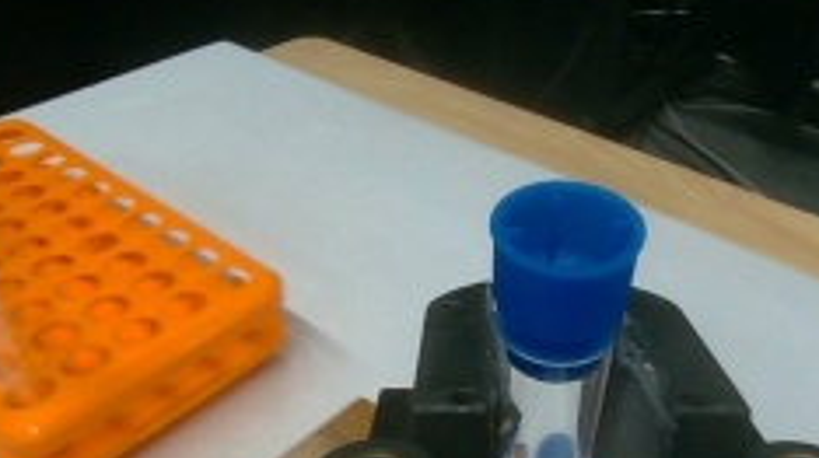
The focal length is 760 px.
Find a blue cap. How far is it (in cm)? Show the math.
Position in the image: (551, 330)
Endpoints: (567, 183), (567, 368)
Size in pixels = 368 − 183 = 185 px
Actual size ≈ 1.9 cm
Distance = focal length × actual size / size in pixels = 760 × 1.9 / 185 = 7.8 cm
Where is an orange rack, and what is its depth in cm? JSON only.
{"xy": [141, 302], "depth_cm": 31.4}
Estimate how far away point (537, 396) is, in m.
0.08
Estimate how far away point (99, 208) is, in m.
0.37
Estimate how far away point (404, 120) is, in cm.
55.1
